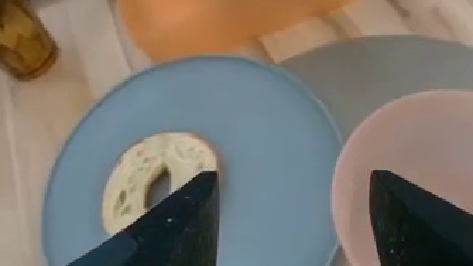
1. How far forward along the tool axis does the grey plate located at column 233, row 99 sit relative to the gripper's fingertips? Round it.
About 31 cm.
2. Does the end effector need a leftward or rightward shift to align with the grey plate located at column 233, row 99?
Left.
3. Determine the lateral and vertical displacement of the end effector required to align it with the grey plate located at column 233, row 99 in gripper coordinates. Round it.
Left by 3 cm, down by 9 cm.
